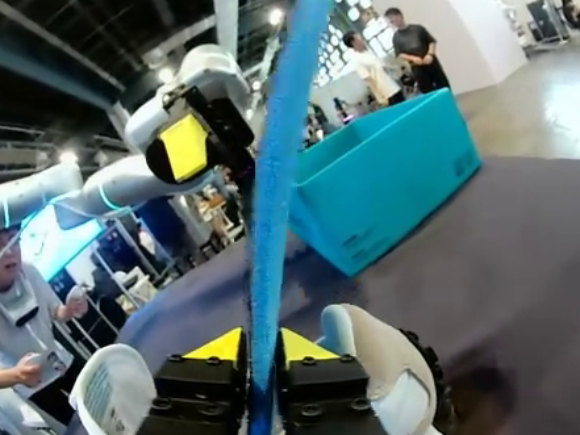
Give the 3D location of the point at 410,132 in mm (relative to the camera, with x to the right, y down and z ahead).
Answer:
(165, -115, 338)

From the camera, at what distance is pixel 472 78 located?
407.2cm

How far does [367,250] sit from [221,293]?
1.142 ft

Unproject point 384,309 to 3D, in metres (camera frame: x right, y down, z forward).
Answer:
(0.099, 0.093, 0.262)

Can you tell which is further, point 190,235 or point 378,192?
point 190,235

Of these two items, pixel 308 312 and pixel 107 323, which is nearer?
pixel 308 312

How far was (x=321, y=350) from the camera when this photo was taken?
9.3 cm

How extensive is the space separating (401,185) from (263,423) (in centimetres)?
32.8

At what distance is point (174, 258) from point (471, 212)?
10.387 feet

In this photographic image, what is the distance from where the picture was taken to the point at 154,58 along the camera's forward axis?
5.229m

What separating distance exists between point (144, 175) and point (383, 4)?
6727mm

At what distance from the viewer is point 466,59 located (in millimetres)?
3930

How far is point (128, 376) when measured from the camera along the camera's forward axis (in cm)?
11.2

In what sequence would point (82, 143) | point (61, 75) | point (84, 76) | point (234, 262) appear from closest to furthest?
1. point (234, 262)
2. point (61, 75)
3. point (84, 76)
4. point (82, 143)

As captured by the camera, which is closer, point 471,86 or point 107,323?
point 107,323

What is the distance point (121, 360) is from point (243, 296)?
0.380 meters

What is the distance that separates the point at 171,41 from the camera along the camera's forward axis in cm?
504.9

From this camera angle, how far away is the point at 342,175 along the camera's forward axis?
0.322m

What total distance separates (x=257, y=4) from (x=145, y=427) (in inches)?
292.35

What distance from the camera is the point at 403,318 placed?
0.775ft

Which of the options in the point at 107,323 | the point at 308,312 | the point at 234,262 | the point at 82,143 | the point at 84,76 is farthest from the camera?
the point at 82,143

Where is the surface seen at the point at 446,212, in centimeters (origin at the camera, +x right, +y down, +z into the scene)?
(21.9, -0.9, 34.2)

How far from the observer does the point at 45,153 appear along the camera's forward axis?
4.698m
